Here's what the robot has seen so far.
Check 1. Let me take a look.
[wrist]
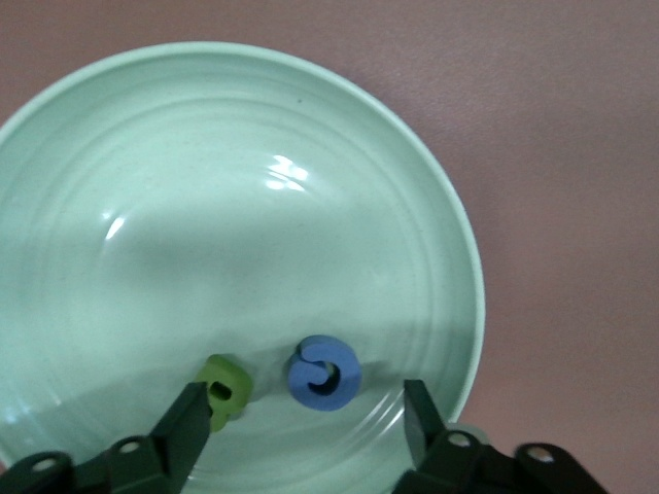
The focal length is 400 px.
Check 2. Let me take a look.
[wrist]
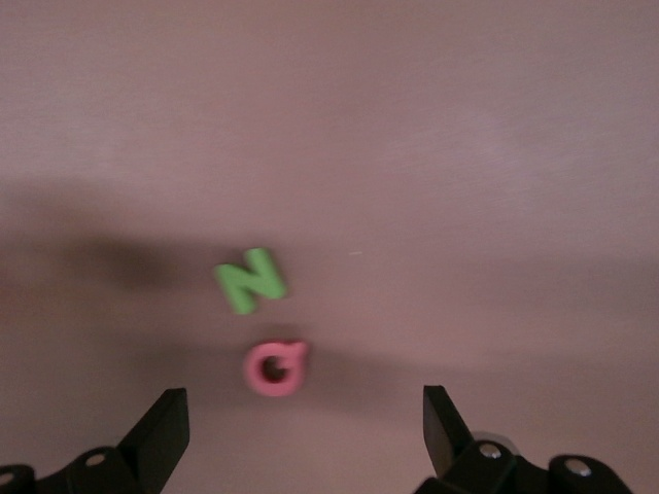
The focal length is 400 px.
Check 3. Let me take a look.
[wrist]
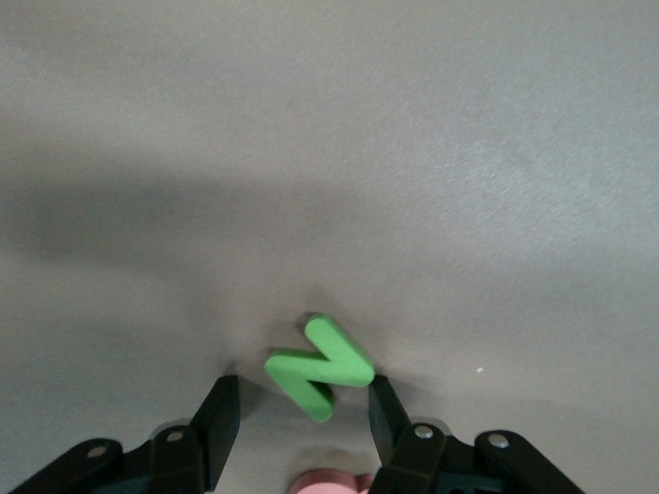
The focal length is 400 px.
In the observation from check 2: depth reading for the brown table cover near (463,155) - 223 mm.
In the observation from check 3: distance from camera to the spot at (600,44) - 135 mm.
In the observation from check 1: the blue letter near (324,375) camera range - 168 mm.
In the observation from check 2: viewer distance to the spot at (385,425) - 241 mm.
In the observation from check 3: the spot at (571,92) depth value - 137 mm.
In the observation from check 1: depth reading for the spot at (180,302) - 167 mm.
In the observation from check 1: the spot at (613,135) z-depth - 164 mm.
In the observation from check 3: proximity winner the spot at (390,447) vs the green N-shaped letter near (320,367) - The spot at (390,447).
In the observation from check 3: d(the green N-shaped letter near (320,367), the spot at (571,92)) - 132 mm.
